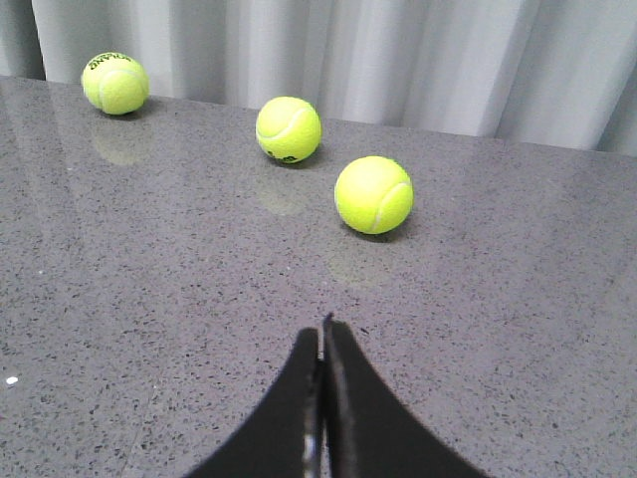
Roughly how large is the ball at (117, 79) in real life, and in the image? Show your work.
True span ≈ 6.4 cm
Opposite edges: (101, 108), (130, 57)
Apparent span = sqrt((130 - 101)^2 + (108 - 57)^2) = 59 px
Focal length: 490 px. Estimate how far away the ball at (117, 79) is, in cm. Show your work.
Depth = focal length * true span / apparent span = 490 * 6.4 / 59 = 53.2 cm
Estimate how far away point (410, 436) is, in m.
0.071
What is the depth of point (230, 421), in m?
0.268
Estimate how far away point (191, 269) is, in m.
0.364
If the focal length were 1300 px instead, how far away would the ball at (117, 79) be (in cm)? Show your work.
Depth = focal length * true span / apparent span = 1300 * 6.4 / 59 = 141.0 cm
